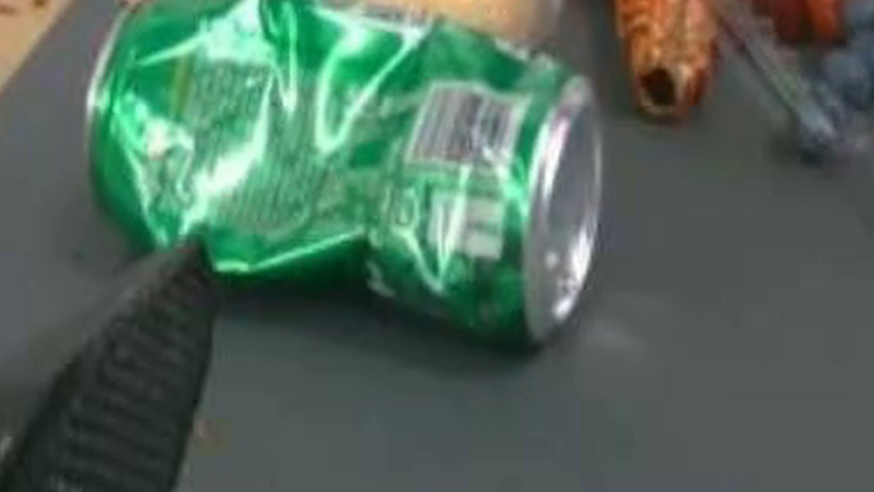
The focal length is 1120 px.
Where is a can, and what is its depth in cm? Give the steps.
Position in the image: (399, 155)
Edge pixels: (88, 92), (599, 210)
Apparent size = sqrt((599 - 88)**2 + (210 - 92)**2) = 524 px
True size ~ 14.5 cm
Depth = focal length * true size / apparent size = 1120 * 14.5 / 524 = 31.0 cm
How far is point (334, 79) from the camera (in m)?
0.32
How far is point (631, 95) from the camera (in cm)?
41.6
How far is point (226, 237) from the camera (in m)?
0.31
